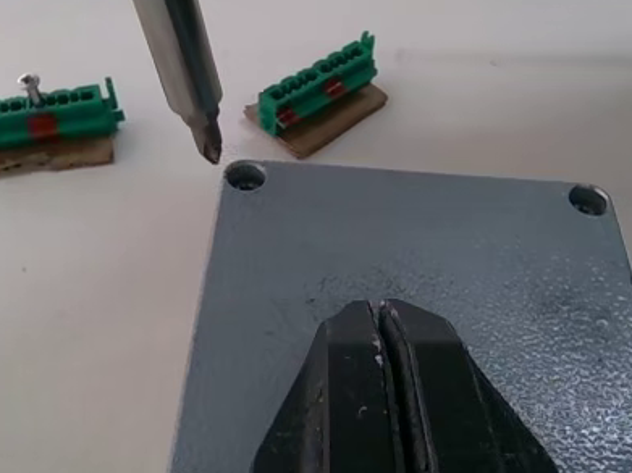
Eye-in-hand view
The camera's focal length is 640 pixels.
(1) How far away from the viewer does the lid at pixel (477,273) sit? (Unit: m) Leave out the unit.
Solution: 0.112
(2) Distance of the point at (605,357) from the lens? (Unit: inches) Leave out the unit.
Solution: 4.0
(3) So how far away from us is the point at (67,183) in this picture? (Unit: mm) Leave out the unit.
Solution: 189
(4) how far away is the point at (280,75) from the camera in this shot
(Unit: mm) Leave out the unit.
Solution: 225
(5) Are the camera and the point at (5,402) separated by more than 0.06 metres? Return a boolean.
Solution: True
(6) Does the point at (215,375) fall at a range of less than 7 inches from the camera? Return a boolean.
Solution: True
